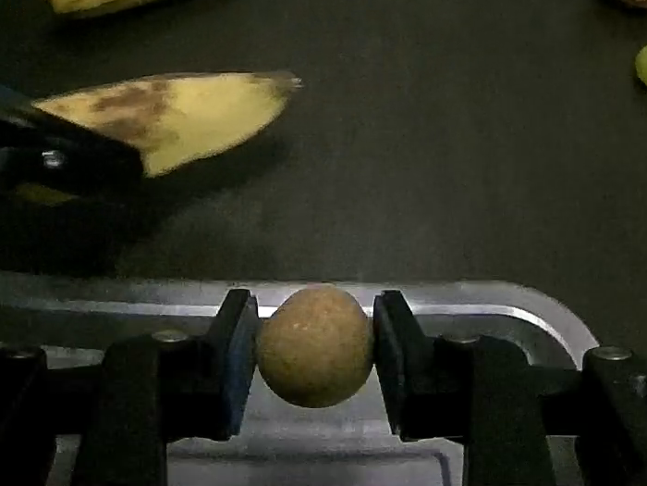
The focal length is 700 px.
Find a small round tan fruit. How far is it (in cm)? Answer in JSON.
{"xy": [314, 346], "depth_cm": 13.1}
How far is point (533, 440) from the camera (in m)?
0.070
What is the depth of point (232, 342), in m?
0.112
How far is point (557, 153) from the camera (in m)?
0.283
